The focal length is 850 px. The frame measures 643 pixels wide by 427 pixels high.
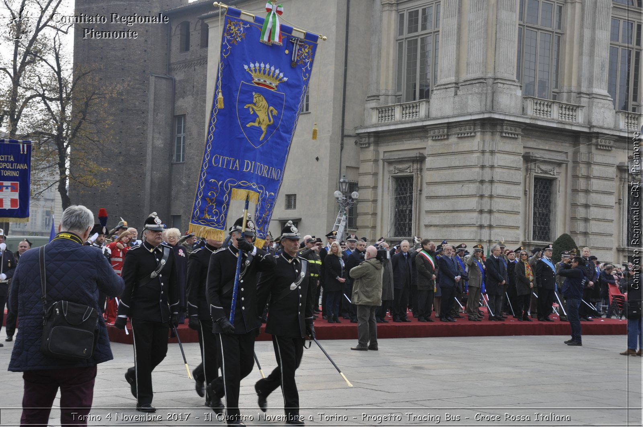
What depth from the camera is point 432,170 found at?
103 feet

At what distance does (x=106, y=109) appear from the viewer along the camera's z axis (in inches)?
1820

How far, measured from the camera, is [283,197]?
118 ft

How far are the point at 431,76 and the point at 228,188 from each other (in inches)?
898

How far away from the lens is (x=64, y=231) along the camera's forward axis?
6.63 metres

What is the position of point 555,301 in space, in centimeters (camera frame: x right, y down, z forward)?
(723, 273, 2617)

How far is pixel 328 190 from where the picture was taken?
33.9 m

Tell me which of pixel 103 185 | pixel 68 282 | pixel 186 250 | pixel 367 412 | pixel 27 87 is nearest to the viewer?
pixel 68 282

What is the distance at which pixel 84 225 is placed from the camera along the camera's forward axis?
6.69 m

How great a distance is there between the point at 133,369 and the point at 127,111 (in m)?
39.0

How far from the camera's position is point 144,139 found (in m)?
46.9

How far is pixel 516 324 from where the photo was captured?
21375 millimetres

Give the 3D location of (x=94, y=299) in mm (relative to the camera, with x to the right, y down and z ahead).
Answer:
(-1755, 667, 6535)

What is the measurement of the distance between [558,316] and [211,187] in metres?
17.3

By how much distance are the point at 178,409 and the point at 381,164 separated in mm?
25431

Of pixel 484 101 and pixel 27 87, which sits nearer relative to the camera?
pixel 484 101

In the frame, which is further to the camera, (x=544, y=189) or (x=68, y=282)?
(x=544, y=189)

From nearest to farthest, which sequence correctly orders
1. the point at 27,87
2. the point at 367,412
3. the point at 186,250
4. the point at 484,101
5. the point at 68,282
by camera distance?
the point at 68,282, the point at 367,412, the point at 186,250, the point at 484,101, the point at 27,87

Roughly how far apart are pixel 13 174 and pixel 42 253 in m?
10.1

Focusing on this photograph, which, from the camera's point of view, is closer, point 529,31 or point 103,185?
point 529,31

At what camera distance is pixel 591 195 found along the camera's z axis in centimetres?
3209

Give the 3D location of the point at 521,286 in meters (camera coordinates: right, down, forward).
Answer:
(5.37, 1.96, 22.73)

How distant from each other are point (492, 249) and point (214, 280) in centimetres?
1463
